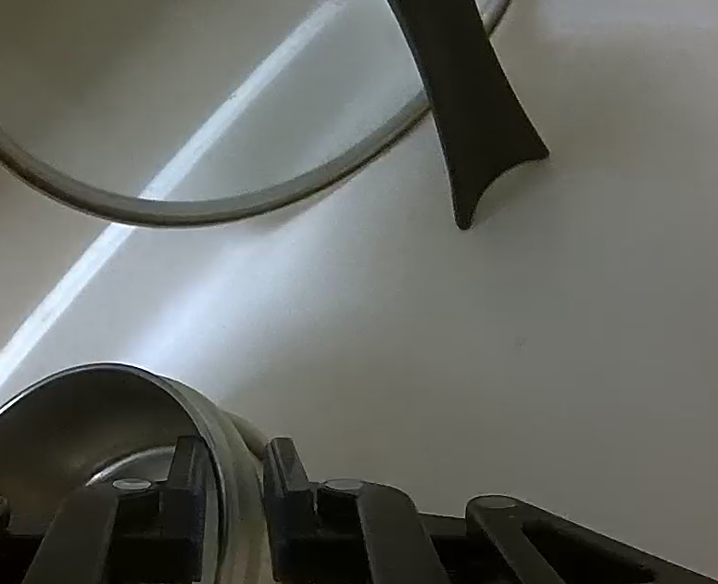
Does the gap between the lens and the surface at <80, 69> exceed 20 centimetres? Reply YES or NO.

YES

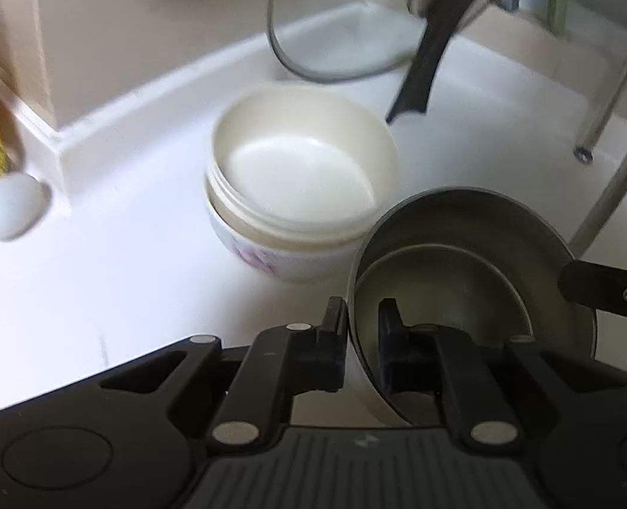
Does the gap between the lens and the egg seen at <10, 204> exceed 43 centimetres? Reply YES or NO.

NO

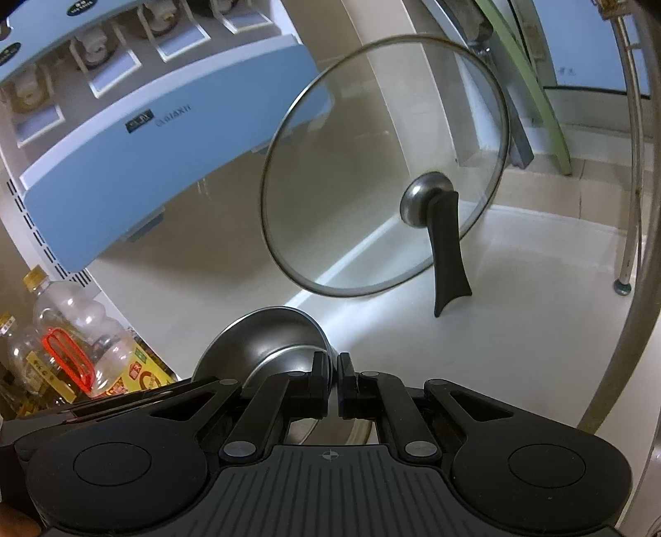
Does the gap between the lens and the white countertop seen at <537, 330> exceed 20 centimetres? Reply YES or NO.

YES

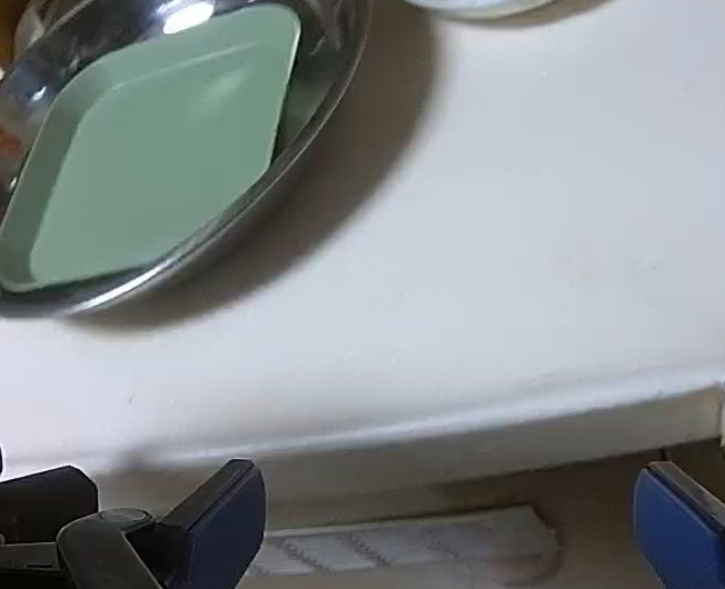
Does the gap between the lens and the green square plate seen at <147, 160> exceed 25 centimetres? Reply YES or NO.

YES

